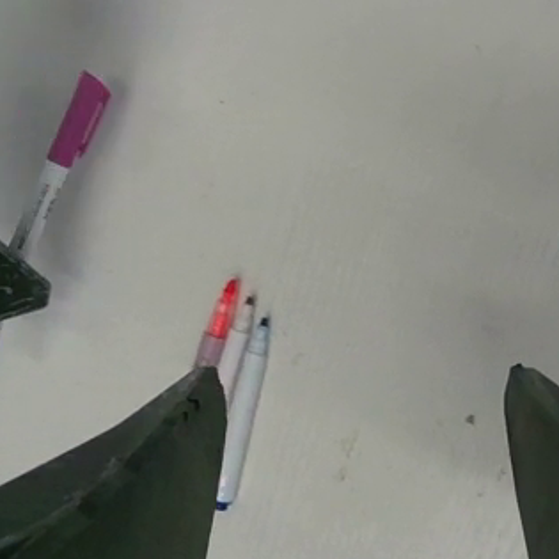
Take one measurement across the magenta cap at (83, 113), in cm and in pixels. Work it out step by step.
Actual span ≈ 4.2 cm
Edge pixels: (62, 166), (98, 79)
Apparent span = sqrt((98 - 62)^2 + (166 - 79)^2) = 94 px
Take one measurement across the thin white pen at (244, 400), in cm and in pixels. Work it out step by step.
Actual span ≈ 8.7 cm
Edge pixels: (220, 510), (263, 318)
Apparent span = sqrt((263 - 220)^2 + (510 - 318)^2) = 197 px
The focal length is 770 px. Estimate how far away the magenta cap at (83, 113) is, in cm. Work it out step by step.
Distance from the camera = focal length * actual span / apparent span = 770 * 4.2 / 94 = 34.4 cm
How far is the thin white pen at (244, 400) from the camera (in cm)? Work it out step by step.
Distance from the camera = focal length * actual span / apparent span = 770 * 8.7 / 197 = 34.0 cm
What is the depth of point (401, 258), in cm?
31.2
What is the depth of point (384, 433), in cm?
31.5
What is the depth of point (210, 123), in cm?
34.1
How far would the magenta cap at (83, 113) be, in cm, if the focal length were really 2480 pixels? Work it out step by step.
Distance from the camera = focal length * actual span / apparent span = 2480 * 4.2 / 94 = 110.8 cm
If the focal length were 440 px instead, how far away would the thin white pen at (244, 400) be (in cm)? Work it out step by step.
Distance from the camera = focal length * actual span / apparent span = 440 * 8.7 / 197 = 19.4 cm
